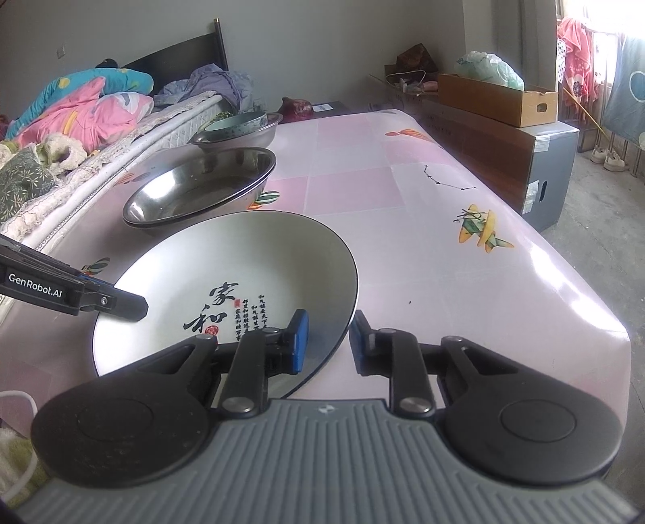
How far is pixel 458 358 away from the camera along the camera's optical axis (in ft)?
0.24

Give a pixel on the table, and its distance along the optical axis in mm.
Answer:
(444,226), 257 mm

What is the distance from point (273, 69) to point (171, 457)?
212.6 centimetres

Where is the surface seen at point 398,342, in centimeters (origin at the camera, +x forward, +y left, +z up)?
(8.7, -2.2, -2.9)

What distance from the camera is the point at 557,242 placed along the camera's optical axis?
917 millimetres

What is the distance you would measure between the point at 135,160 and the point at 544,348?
1.01 metres

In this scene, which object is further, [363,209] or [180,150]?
[180,150]

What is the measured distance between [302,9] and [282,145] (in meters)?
1.69

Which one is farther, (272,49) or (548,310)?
(272,49)

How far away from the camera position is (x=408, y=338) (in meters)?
0.09

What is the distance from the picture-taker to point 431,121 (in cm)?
110.9

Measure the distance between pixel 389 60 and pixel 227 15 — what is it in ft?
3.73

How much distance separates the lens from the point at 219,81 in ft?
4.81

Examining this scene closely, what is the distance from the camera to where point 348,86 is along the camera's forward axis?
1840mm

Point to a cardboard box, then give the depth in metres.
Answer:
[496,101], 0.772 metres

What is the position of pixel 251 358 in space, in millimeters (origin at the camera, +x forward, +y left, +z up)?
(75, 20, -30)

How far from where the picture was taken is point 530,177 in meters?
0.76

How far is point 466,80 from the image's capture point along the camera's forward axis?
0.85 metres

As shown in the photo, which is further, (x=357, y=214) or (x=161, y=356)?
(x=357, y=214)
